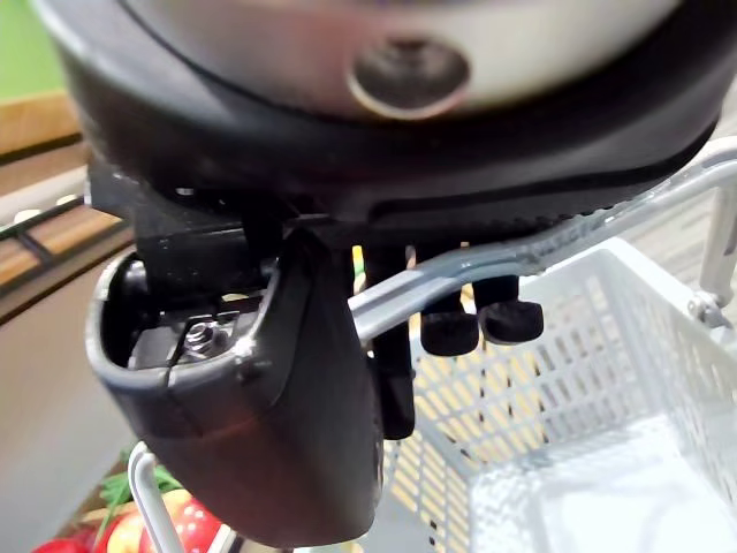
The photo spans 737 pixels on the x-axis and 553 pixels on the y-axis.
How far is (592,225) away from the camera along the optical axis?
0.11 metres

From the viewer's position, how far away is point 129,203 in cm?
5.9

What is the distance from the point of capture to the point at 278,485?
6.2 cm

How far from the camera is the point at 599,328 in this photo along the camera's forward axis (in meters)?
0.32

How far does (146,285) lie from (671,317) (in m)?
0.27

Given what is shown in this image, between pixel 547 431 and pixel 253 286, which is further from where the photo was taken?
pixel 547 431

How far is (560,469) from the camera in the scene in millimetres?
336

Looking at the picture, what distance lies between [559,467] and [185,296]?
15.25 inches

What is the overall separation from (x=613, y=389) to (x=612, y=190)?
34.3 cm

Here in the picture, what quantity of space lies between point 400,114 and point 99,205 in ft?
0.19

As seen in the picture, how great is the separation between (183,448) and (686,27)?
0.09m

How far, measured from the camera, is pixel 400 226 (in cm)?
6.6

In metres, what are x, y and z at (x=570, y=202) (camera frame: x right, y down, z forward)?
(0.035, -0.015, 0.063)

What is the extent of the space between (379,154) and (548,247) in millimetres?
79

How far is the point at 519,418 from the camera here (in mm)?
353

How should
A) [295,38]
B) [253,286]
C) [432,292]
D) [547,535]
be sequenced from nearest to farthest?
1. [295,38]
2. [253,286]
3. [432,292]
4. [547,535]

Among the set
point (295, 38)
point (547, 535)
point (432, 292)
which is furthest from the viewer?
point (547, 535)

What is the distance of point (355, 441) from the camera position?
0.08m

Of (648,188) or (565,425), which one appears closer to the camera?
(648,188)

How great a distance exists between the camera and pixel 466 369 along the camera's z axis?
0.35 m

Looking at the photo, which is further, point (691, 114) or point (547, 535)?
point (547, 535)

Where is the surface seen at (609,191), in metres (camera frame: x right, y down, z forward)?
(0.041, -0.016, 0.062)

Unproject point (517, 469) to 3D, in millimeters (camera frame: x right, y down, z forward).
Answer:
(142, 189, 354)
